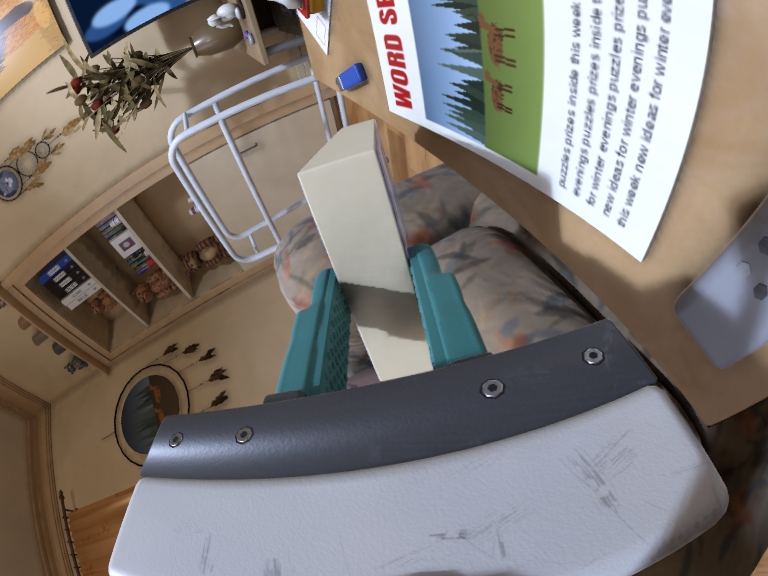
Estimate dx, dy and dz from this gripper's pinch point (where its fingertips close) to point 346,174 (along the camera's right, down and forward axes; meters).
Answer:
(-0.011, -0.035, -0.037)

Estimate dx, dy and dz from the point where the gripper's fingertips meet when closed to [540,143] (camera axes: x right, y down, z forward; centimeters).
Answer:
(9.2, -7.7, 1.8)

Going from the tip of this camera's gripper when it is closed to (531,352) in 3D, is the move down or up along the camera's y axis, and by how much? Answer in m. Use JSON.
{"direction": "down", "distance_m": 0.018}

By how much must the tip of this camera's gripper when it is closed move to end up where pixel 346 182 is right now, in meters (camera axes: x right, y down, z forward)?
(-0.011, -0.032, -0.035)

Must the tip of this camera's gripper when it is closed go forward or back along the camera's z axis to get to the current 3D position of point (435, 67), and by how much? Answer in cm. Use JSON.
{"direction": "forward", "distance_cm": 5.9}

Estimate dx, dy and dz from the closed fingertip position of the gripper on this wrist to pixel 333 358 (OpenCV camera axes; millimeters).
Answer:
(-14, 28, -45)

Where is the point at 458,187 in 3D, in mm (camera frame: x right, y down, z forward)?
(125, -169, 550)

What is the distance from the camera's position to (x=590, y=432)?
1.68 inches

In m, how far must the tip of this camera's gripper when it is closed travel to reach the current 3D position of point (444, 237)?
0.40

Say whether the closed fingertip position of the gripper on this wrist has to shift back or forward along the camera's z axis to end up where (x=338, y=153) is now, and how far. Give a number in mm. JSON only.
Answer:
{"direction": "back", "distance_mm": 25}

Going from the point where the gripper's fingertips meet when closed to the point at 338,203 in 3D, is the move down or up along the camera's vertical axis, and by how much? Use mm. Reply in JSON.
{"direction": "up", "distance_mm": 25}

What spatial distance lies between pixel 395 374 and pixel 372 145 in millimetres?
109

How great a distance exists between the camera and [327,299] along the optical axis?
12.7cm

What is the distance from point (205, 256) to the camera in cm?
189.1

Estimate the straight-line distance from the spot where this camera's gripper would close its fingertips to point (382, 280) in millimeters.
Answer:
14

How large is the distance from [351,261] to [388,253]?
1.5cm

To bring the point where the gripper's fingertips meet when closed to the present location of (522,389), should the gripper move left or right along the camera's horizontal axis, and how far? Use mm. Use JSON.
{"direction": "right", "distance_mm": 27}

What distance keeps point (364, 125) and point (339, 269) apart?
0.448 feet

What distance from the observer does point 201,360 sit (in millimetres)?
1820

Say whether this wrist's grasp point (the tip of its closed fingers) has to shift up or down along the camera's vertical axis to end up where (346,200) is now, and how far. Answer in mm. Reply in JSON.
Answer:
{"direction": "up", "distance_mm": 26}
